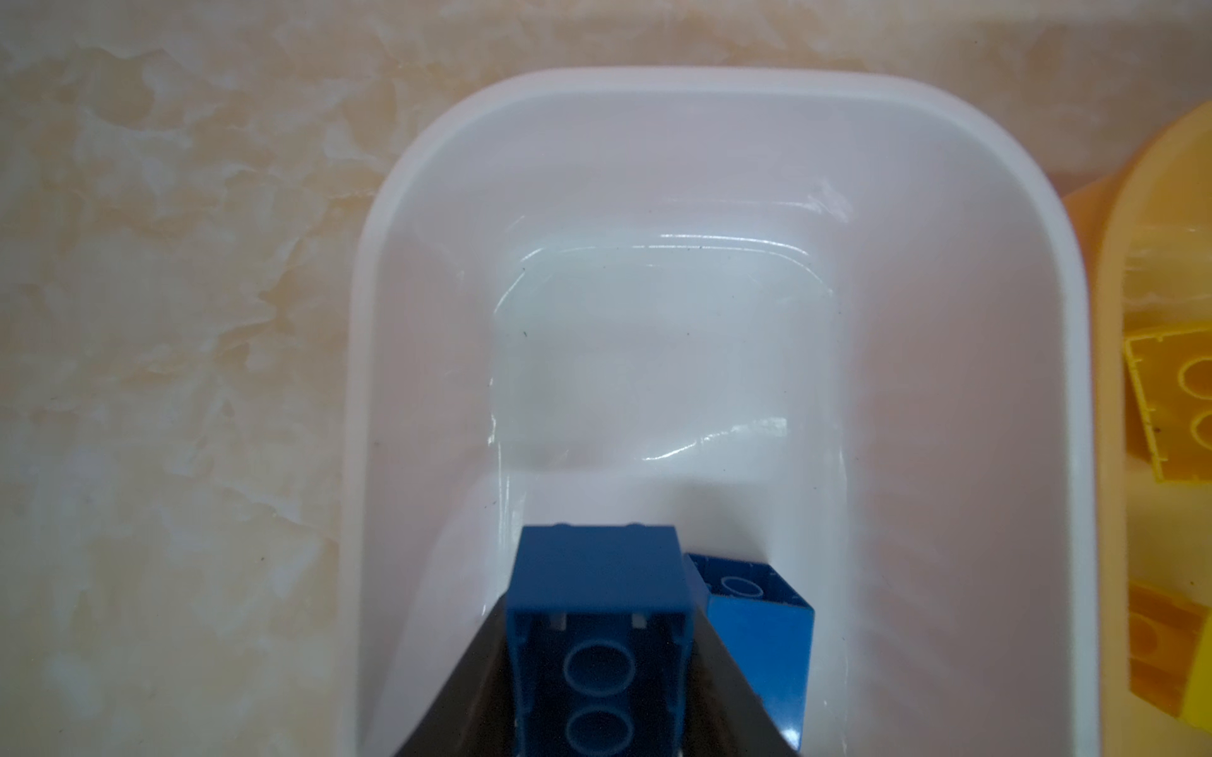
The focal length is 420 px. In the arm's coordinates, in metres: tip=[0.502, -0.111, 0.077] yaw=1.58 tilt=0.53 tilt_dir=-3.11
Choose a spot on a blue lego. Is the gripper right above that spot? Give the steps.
Blue lego: at (600, 576)
Going straight down, the gripper lands at: (594, 615)
Offset right in the image ~ 0.001 m
Offset up in the image ~ 0.013 m
Image right, in the arm's axes = (cos(yaw), sin(yaw)) = (cos(1.58), sin(1.58)) = (-0.009, 1.000)
Image up, in the arm's axes = (-sin(yaw), cos(yaw)) = (-1.000, -0.009)
Move = offset right * image right + offset up * image up = 0.001 * (-0.009, 1.000) + 0.013 * (-1.000, -0.009) = (-0.013, 0.001) m
New position = tip + move = (0.502, -0.111) + (-0.013, 0.001) = (0.489, -0.110) m
Length of the move = sqrt((-0.013)**2 + 0.001**2) = 0.013 m
Lined up (within 0.02 m)? 0.013 < 0.02, so yes
